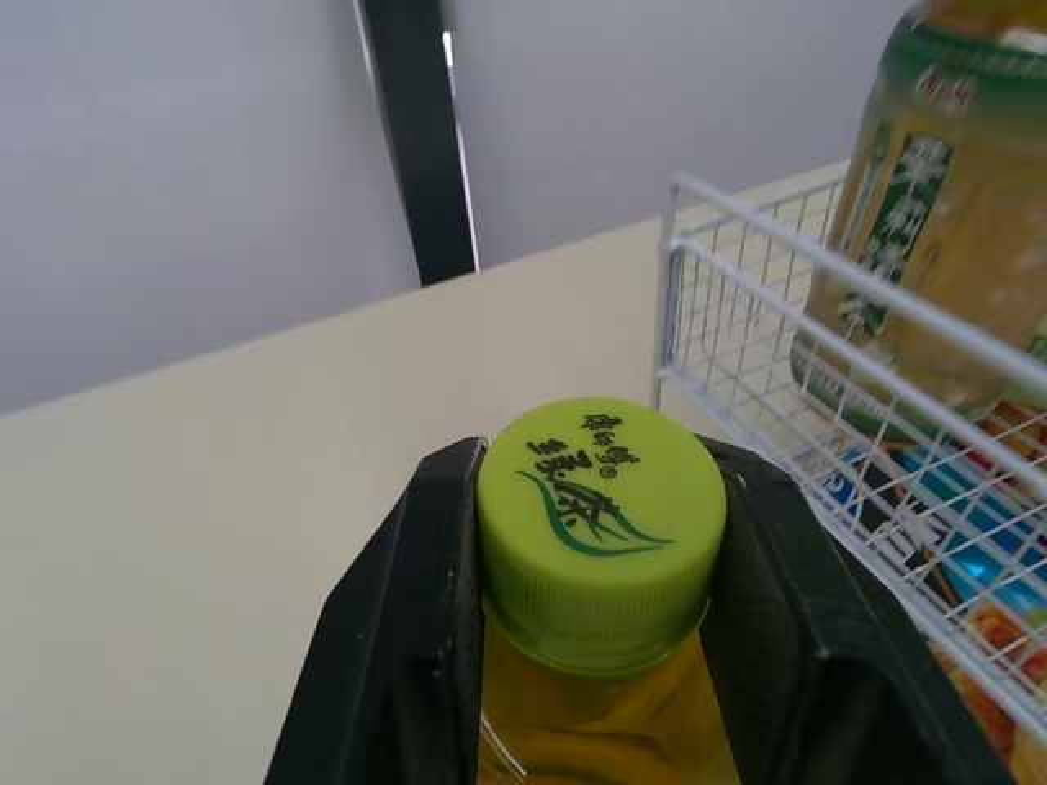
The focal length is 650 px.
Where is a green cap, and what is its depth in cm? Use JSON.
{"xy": [601, 497], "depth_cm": 7.7}
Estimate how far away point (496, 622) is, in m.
0.080
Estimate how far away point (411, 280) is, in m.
0.755
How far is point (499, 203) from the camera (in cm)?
72.1
